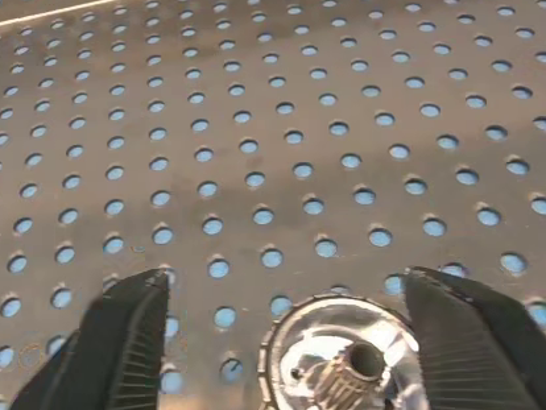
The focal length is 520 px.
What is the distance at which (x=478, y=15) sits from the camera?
0.243 metres

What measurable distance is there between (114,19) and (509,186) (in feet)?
0.657

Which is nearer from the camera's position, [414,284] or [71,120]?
[414,284]

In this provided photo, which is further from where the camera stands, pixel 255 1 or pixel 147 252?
pixel 255 1

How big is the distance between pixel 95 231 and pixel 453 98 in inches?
5.75

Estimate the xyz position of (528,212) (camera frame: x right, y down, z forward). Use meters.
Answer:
(0.082, 0.003, 0.176)

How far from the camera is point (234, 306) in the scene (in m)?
0.162

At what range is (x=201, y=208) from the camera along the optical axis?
0.186 m

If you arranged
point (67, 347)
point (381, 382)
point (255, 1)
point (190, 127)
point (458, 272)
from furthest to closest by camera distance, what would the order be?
point (255, 1), point (190, 127), point (458, 272), point (381, 382), point (67, 347)

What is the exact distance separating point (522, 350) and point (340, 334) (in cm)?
5.0

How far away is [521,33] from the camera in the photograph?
0.236m

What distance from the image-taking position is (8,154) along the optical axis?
0.211m

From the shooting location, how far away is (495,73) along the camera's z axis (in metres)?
0.219

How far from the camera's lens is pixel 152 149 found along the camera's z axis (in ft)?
0.679

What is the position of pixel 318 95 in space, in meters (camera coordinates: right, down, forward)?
(0.018, -0.045, 0.218)

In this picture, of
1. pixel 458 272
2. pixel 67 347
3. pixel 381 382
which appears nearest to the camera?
pixel 67 347

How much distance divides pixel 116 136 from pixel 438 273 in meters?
0.152

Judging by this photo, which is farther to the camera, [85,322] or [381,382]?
[381,382]

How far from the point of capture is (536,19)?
23.8 cm

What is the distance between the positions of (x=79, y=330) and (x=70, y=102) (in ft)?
0.591

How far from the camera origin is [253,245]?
0.175 m

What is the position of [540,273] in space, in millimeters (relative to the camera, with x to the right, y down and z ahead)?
(80, 21, 163)

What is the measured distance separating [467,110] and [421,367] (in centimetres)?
13.4
